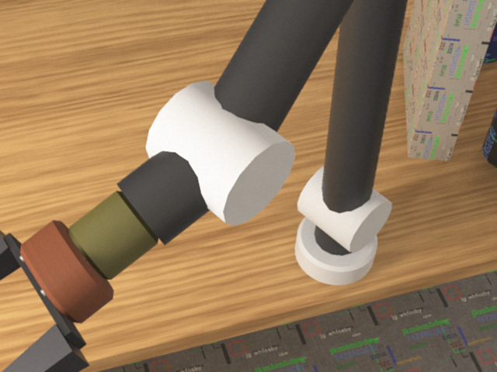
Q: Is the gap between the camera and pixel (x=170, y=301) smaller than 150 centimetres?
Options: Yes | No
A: Yes
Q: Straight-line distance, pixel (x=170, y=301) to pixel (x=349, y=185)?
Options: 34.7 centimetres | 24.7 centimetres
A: 24.7 centimetres
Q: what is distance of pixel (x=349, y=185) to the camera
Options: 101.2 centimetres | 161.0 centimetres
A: 101.2 centimetres
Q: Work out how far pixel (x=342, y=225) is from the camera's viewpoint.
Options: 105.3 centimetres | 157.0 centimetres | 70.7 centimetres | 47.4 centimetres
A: 105.3 centimetres
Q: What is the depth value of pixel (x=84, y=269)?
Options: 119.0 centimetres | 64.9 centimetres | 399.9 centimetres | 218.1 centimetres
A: 64.9 centimetres
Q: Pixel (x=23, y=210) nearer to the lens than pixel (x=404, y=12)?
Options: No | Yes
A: No
